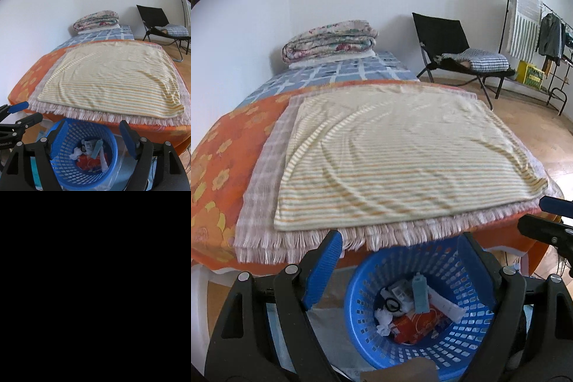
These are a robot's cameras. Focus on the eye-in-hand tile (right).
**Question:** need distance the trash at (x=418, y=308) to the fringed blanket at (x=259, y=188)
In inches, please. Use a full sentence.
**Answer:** The straight-line distance between the trash at (x=418, y=308) and the fringed blanket at (x=259, y=188) is 16.3 in.

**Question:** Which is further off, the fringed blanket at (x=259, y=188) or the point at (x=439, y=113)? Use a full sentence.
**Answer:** Between the fringed blanket at (x=259, y=188) and the point at (x=439, y=113), the object deeper in the scene is the point at (x=439, y=113).

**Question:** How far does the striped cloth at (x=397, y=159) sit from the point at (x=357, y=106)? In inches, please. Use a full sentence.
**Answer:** The actual distance between the point at (x=357, y=106) and the striped cloth at (x=397, y=159) is close to 8.6 in.

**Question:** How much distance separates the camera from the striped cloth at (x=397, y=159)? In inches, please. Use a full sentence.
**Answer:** The estimated depth of the striped cloth at (x=397, y=159) from the camera is 11.7 in.

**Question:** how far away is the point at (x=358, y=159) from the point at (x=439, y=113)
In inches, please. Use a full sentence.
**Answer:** The actual distance between the point at (x=439, y=113) and the point at (x=358, y=159) is close to 10.2 in.

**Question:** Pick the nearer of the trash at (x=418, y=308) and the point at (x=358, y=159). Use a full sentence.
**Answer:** Between the trash at (x=418, y=308) and the point at (x=358, y=159), the one closer to the camera is the point at (x=358, y=159).

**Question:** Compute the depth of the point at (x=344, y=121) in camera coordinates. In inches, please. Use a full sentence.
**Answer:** In this image, the depth of the point at (x=344, y=121) is roughly 14.4 in.

